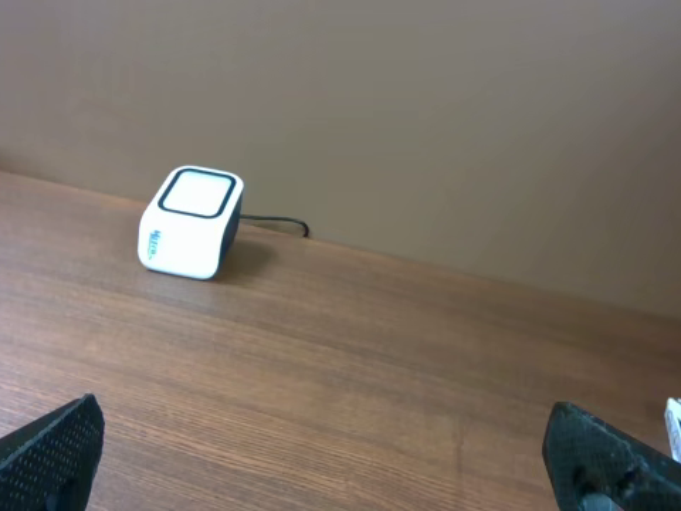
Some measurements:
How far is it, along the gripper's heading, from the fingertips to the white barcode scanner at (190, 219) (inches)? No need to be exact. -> 15 inches
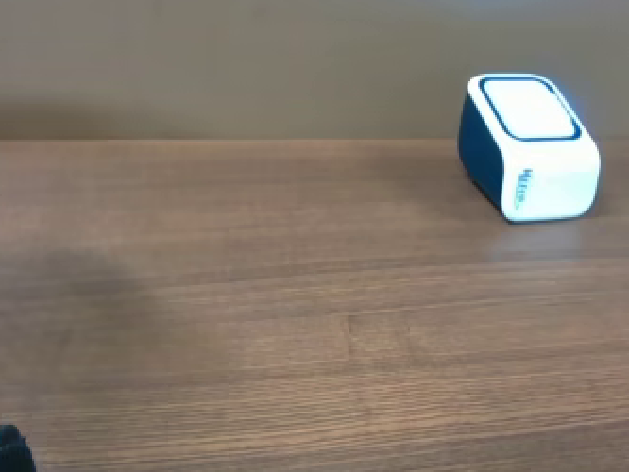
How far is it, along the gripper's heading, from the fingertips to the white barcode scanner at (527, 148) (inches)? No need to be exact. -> 15 inches
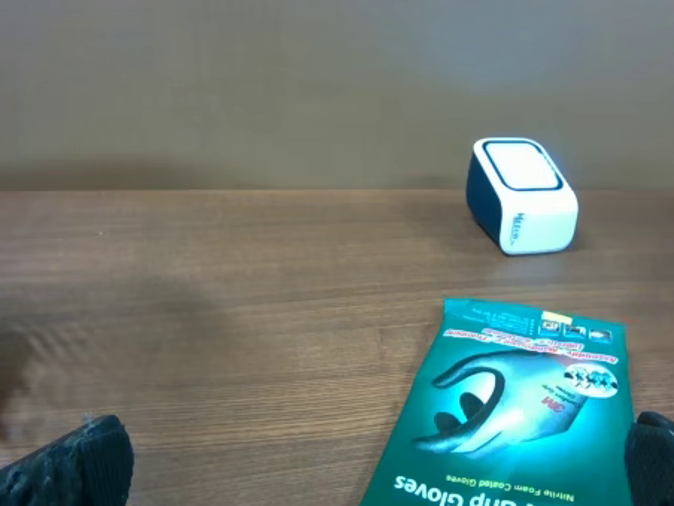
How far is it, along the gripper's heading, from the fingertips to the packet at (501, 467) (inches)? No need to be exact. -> 4 inches
